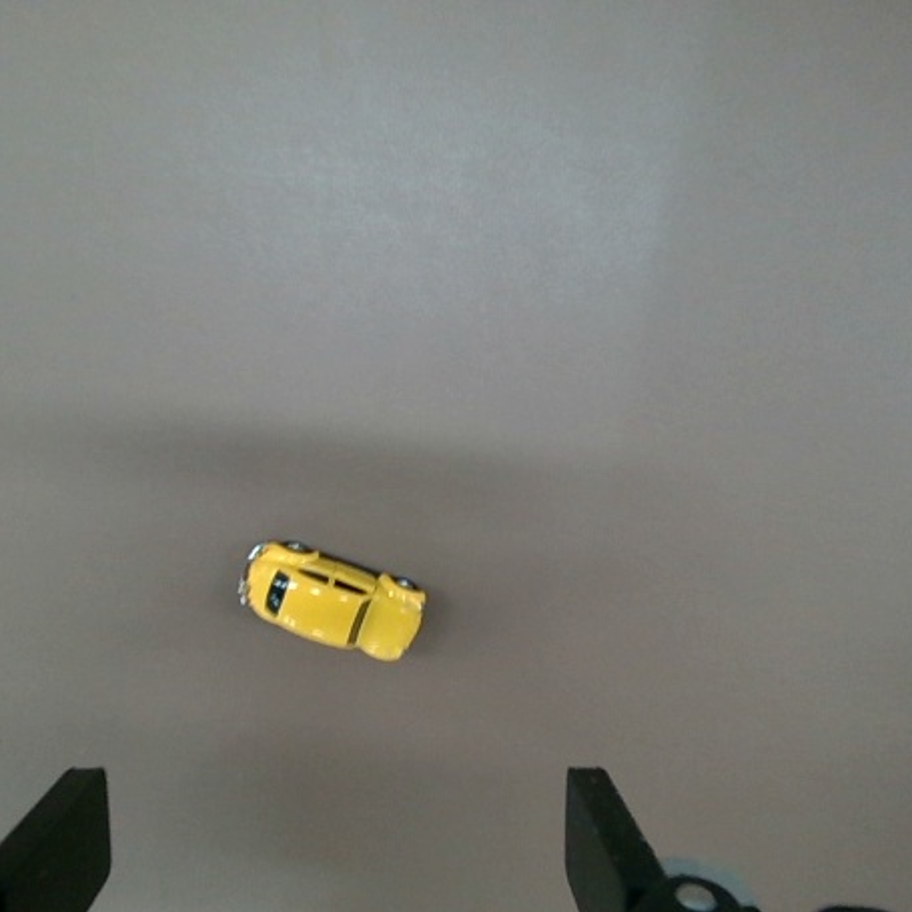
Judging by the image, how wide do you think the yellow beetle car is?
48 millimetres wide.
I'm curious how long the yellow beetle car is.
around 107 millimetres
